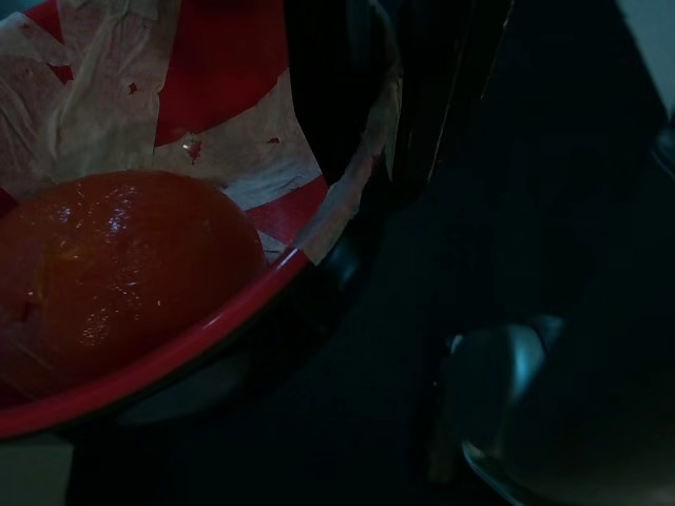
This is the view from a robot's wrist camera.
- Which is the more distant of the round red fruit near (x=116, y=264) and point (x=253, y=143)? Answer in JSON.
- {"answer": "point (x=253, y=143)"}
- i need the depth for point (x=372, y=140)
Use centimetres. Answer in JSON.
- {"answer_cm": 6.8}
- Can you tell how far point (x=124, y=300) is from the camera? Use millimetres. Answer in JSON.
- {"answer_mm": 88}
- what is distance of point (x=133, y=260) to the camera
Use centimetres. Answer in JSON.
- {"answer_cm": 9.1}
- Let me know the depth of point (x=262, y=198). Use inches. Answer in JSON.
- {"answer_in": 5.1}
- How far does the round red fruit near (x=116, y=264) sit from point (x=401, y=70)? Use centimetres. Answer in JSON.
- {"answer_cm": 7.0}
